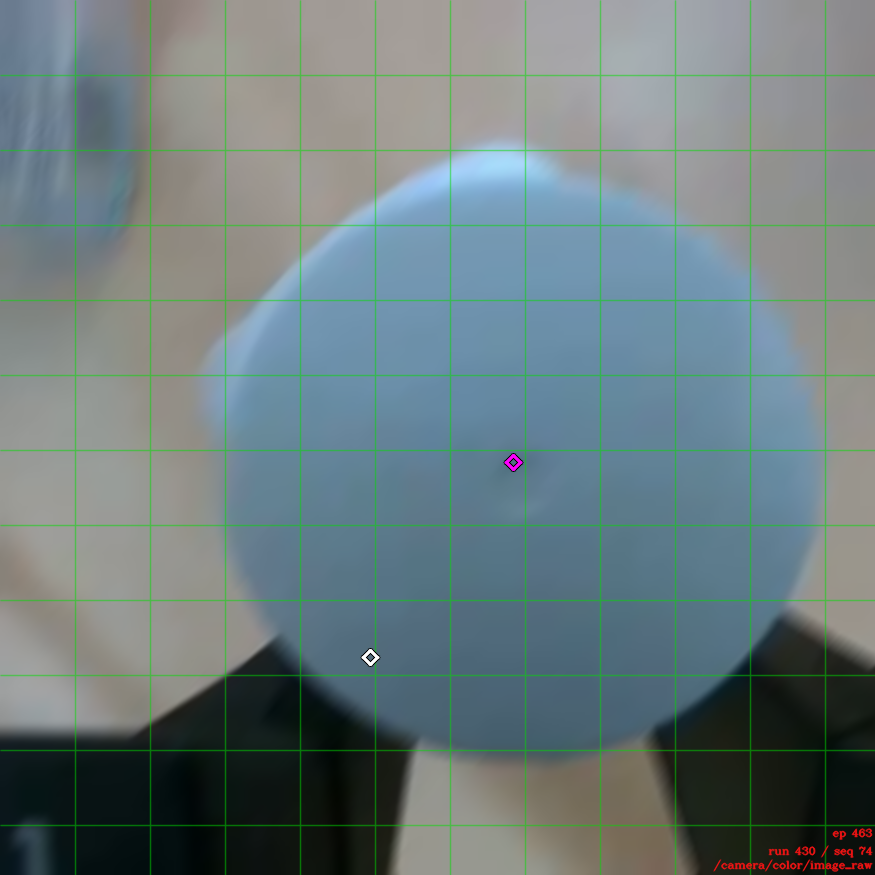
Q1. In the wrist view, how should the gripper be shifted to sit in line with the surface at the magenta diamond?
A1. Left: 0.007 meters, then up: 0.034 meters.

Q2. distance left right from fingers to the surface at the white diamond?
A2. Left: 0.017 meters.

